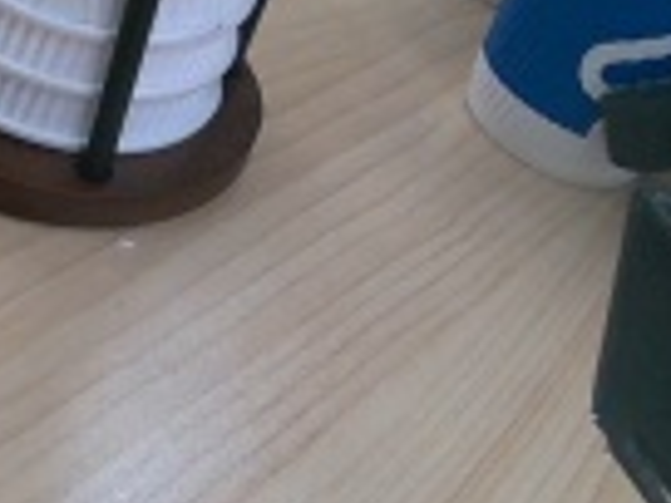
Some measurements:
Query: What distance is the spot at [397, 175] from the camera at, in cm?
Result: Roughly 30.4 cm
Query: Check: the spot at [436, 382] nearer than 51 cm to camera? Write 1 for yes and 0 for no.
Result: 1
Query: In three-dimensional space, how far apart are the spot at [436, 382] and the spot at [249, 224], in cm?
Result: Roughly 5.8 cm
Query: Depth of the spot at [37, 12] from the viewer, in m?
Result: Roughly 0.218 m
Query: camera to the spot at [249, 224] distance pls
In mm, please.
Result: Roughly 264 mm
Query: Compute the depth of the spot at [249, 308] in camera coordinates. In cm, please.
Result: Roughly 24.3 cm
